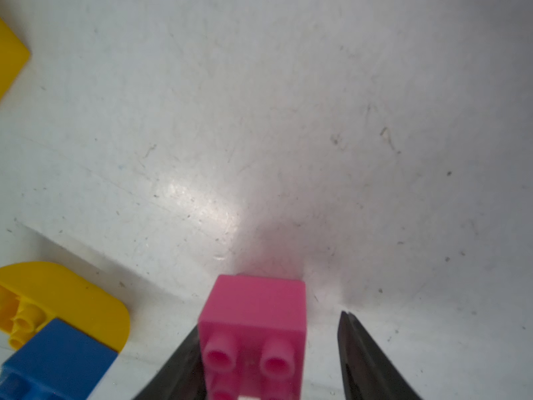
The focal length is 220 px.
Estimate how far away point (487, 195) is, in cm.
8.2
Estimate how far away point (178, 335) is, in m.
0.12
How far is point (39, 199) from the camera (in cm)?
9.8
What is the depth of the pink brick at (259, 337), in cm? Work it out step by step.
Real size ~ 3.2 cm
Endpoints: (199, 337), (305, 337)
Size in pixels = 305 - 199 = 106 px
Distance = focal length * real size / size in pixels = 220 * 3.2 / 106 = 6.6 cm
